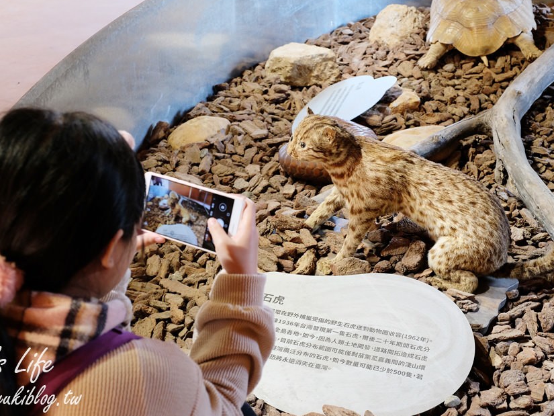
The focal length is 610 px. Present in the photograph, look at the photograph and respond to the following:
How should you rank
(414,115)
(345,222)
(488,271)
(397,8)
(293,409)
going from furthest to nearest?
(397,8)
(414,115)
(345,222)
(488,271)
(293,409)

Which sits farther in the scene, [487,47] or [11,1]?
[11,1]

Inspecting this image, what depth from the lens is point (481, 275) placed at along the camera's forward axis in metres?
3.37

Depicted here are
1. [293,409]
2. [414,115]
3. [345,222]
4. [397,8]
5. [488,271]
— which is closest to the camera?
[293,409]

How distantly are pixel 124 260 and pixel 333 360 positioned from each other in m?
1.64

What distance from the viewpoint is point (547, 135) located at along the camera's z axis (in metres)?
4.90

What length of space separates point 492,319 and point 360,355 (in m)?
0.78

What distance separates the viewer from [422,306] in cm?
311

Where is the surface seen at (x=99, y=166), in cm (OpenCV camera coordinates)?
(-38, -9, 129)

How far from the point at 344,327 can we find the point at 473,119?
2.47 m

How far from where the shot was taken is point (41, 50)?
19.6ft

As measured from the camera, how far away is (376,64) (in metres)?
6.05

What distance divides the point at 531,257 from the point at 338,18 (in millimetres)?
4196

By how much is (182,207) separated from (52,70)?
221 cm

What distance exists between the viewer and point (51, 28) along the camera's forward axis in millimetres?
6439

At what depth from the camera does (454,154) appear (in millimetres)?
4716

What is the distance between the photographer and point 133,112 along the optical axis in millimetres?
4802

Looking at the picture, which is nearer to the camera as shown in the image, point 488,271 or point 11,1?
point 488,271

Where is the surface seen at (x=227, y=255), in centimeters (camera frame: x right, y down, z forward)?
(-14, 14, 177)

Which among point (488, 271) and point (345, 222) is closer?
point (488, 271)

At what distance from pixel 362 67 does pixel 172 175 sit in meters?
2.55

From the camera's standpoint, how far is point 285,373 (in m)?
2.84

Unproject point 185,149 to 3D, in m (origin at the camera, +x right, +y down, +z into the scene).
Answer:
(-0.73, -0.47, 4.82)
